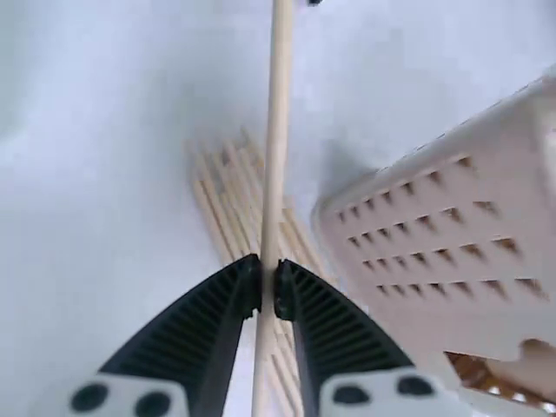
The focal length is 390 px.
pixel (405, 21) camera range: 295 mm
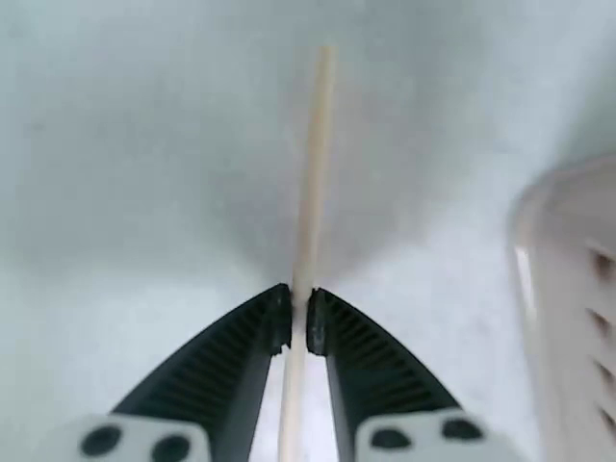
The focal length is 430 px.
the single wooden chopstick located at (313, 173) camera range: 127 mm
